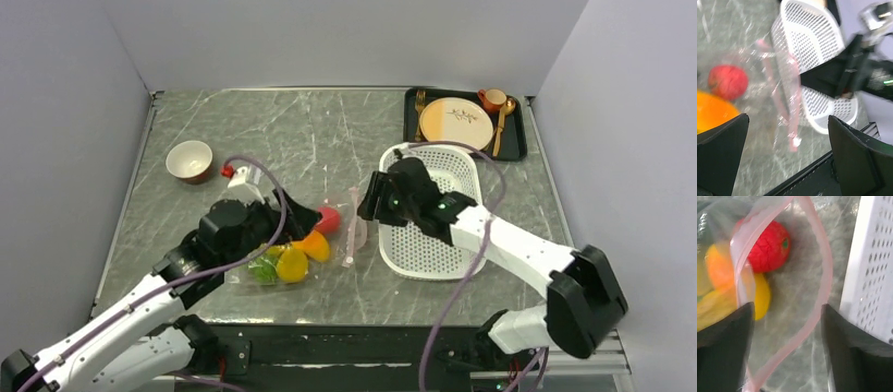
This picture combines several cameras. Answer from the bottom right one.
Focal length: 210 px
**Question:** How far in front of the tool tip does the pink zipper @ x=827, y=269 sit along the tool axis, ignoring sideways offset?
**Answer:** About 9.4 centimeters

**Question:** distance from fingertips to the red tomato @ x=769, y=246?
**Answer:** About 10.1 centimeters

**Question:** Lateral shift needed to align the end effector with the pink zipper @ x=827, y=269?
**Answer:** 4.4 centimeters right

